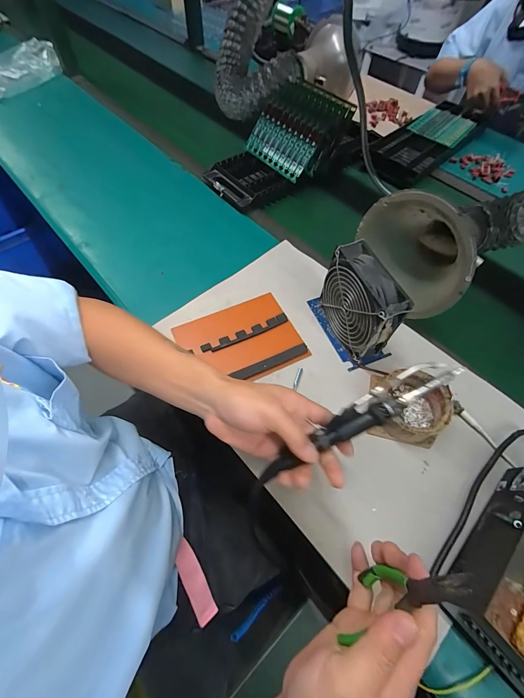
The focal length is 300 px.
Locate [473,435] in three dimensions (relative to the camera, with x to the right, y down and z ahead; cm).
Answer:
(27.5, 11.3, 38.8)

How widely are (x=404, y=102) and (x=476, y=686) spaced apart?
1247 millimetres

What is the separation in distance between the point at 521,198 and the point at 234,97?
615 mm

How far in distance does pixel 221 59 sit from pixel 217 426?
856 mm

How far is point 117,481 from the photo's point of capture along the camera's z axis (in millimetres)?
332

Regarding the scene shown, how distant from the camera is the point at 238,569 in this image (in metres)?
0.495

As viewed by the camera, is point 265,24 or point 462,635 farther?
point 265,24

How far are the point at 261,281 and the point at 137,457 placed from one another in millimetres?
323

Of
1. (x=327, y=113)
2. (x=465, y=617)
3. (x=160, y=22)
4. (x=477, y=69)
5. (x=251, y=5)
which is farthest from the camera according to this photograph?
(x=160, y=22)

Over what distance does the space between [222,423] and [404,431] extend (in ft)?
0.707

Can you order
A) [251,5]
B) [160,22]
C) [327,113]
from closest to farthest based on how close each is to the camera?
[327,113] < [251,5] < [160,22]

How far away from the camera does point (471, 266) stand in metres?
0.358

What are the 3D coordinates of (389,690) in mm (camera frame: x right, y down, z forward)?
(82, 219, 191)

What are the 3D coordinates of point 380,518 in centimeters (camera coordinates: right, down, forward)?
(13.3, 19.0, 33.5)

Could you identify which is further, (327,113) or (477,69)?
(477,69)

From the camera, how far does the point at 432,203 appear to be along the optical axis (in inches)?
14.21

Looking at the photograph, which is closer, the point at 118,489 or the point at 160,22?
the point at 118,489

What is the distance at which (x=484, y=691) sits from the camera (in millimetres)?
273

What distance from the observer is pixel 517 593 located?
0.813 feet

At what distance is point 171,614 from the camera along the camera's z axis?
0.419 meters

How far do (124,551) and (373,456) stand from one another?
0.954 feet

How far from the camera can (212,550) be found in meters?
0.494

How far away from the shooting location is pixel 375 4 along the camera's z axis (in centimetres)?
156.6
